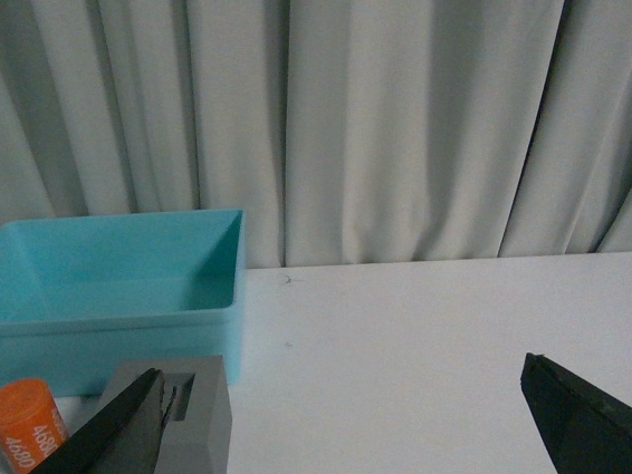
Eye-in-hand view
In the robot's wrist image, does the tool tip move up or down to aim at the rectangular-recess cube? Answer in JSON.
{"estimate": "down"}
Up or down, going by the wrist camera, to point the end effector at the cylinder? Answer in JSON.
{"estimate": "down"}
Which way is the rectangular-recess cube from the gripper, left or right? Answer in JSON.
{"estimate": "left"}
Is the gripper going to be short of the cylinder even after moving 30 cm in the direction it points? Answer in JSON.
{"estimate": false}
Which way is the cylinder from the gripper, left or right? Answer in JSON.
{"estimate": "left"}
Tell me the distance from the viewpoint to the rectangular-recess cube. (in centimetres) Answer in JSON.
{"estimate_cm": 30.4}
